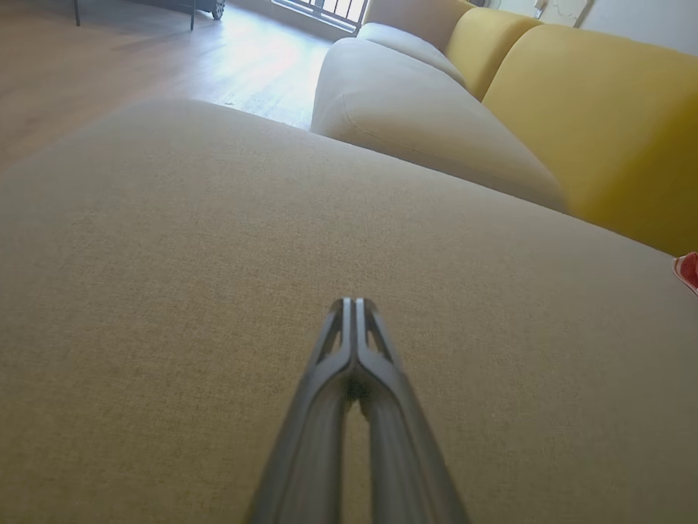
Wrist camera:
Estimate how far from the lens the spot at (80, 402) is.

6.3 in

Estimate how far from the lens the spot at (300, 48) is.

109.9 in

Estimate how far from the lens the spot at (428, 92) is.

40.7 in

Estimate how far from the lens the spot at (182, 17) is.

91.0 in

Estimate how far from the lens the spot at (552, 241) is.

16.6 in

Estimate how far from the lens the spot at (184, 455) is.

6.3 in

